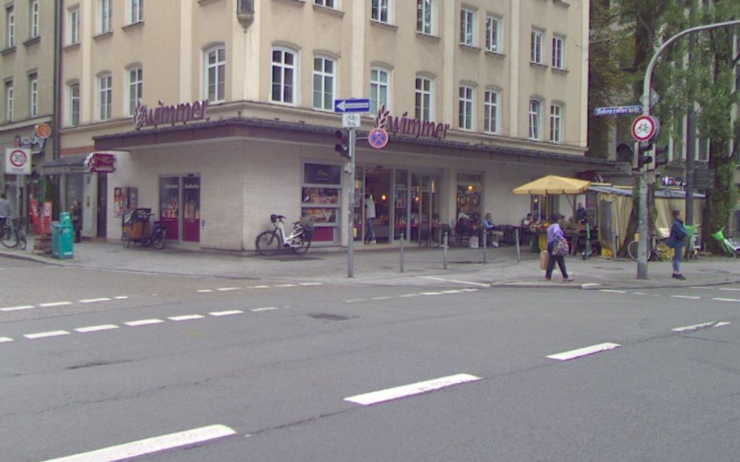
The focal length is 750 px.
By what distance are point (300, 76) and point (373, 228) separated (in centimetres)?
614

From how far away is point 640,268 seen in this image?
69.3 feet

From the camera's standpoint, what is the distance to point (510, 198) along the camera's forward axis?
32.1 metres

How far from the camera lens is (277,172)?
73.2ft

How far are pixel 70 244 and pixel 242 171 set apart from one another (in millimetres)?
7386

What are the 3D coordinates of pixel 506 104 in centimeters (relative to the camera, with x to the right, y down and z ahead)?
(541, -496, 3180)

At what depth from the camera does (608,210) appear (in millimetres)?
27814

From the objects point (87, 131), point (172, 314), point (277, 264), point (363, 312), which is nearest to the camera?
point (172, 314)

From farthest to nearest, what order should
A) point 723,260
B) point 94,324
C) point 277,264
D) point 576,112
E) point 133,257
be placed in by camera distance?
1. point 576,112
2. point 723,260
3. point 133,257
4. point 277,264
5. point 94,324

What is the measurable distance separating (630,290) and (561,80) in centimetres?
2124

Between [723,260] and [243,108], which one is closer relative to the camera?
[243,108]

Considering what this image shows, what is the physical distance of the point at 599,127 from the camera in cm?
4141

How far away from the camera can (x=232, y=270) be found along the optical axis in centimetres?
1687

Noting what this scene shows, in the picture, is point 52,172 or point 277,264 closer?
point 277,264

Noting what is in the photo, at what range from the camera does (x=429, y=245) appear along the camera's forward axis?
28005 mm

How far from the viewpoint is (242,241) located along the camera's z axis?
846 inches

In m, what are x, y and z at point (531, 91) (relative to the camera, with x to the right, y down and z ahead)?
(6.65, -5.69, 33.17)

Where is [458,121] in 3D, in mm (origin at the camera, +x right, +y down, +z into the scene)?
(3234, -3974, 29282)

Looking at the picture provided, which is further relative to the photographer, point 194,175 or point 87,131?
point 87,131

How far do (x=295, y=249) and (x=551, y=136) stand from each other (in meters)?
16.1

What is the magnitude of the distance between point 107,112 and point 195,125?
8.12 meters

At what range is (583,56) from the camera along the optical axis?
119ft

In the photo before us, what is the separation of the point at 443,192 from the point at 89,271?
51.7ft
